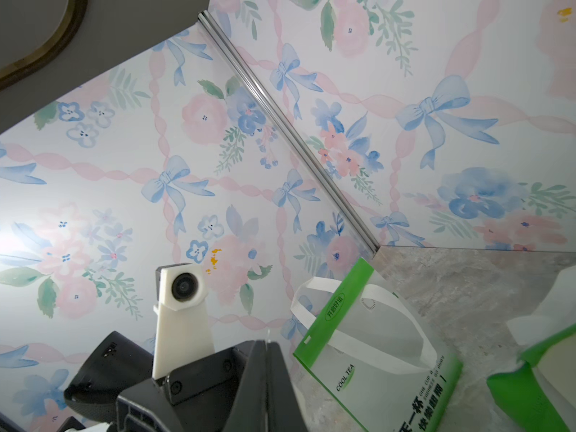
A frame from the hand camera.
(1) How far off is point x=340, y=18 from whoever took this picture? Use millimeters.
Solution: 517 millimeters
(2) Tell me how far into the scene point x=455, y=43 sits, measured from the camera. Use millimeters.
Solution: 428 millimeters
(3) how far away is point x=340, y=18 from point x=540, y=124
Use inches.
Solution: 15.9 inches
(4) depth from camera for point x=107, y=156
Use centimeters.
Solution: 59.0 centimeters
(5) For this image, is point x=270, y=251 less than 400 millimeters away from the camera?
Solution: no
